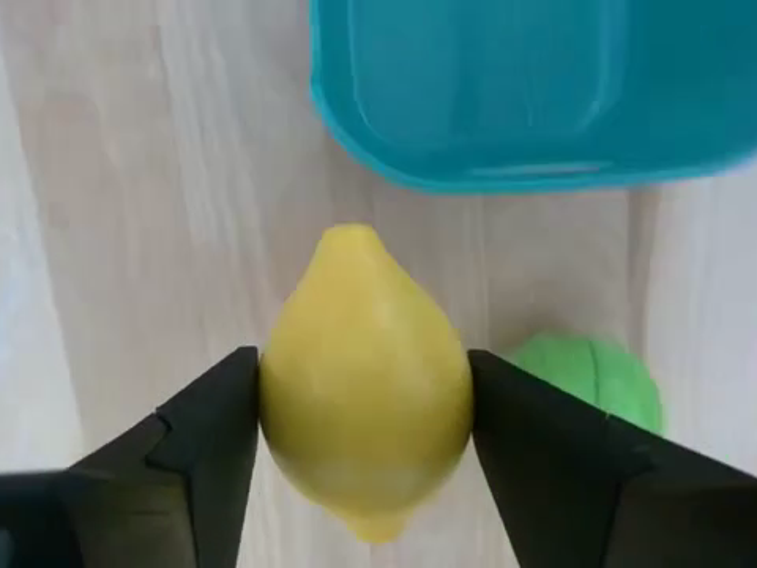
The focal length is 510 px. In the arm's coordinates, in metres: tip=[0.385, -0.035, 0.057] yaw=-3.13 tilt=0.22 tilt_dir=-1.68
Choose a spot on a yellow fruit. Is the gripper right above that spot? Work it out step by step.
Yellow fruit: at (365, 379)
Spot straight below the gripper: (373, 378)
Error right in the image ≈ -0.004 m
Error up in the image ≈ 0.005 m
Image right, in the arm's axes = (cos(yaw), sin(yaw)) = (cos(-3.13), sin(-3.13)) = (-1.000, -0.012)
Image up, in the arm's axes = (-sin(yaw), cos(yaw)) = (0.012, -1.000)
Move = error right × image right + error up × image up = -0.004 × (-1.000, -0.012) + 0.005 × (0.012, -1.000) = (0.004, -0.005) m
Target = tip + move = (0.385, -0.035) + (0.004, -0.005) = (0.389, -0.040) m
Length of the move = √(0.004² + (-0.005)²) = 0.006 m
Lined up (within 0.02 m)? 0.006 < 0.02, so yes
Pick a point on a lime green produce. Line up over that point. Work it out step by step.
Lime green produce: at (585, 365)
Spot straight below the gripper: (373, 378)
Error right in the image ≈ 0.062 m
Error up in the image ≈ -0.006 m (measured in the arm's xy plane; from this camera angle, the point appears above the landing spot)
Image right, in the arm's axes = (cos(yaw), sin(yaw)) = (cos(-3.13), sin(-3.13)) = (-1.000, -0.012)
Image up, in the arm's axes = (-sin(yaw), cos(yaw)) = (0.012, -1.000)
Move = error right × image right + error up × image up = 0.062 × (-1.000, -0.012) + (-0.006) × (0.012, -1.000) = (-0.062, 0.005) m
Target = tip + move = (0.385, -0.035) + (-0.062, 0.005) = (0.323, -0.030) m
Length of the move = √((-0.062)² + 0.005²) = 0.062 m
Lined up already (within 0.02 m)? 0.062 ≥ 0.02, so no
